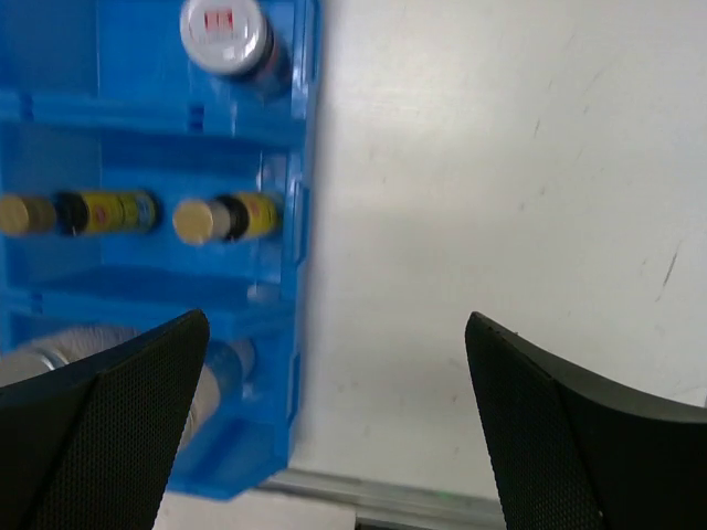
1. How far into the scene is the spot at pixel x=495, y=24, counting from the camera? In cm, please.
Around 36.9 cm.
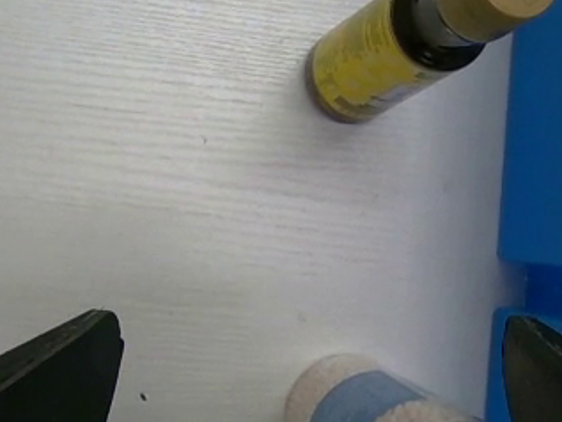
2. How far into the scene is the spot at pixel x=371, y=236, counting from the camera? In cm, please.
Around 33.8 cm.
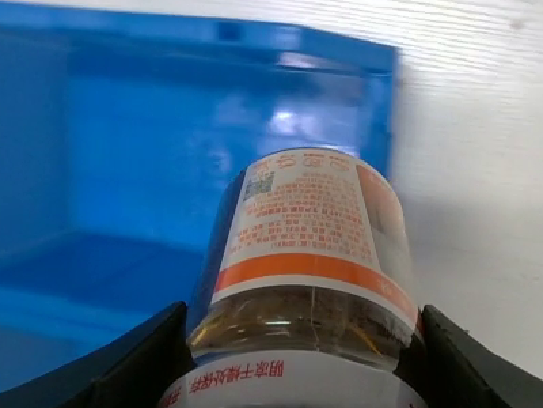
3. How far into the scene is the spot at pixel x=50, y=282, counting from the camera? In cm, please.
Around 31.1 cm.
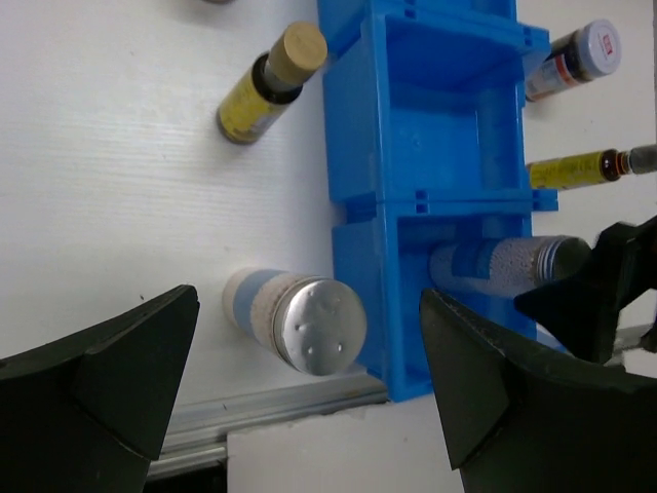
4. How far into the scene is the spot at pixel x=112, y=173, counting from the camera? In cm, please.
Around 32.1 cm.
